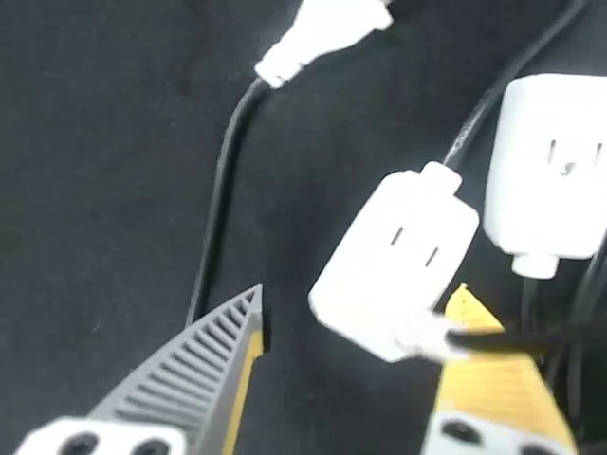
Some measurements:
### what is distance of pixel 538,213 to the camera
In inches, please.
Roughly 4.6 inches.

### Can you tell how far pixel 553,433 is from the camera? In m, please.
Roughly 0.075 meters.

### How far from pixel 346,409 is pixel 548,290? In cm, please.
Roughly 7.4 centimeters.

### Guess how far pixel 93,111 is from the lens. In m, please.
Roughly 0.133 meters.

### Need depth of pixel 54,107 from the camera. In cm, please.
Roughly 13.4 centimeters.

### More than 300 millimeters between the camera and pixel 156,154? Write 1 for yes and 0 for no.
0

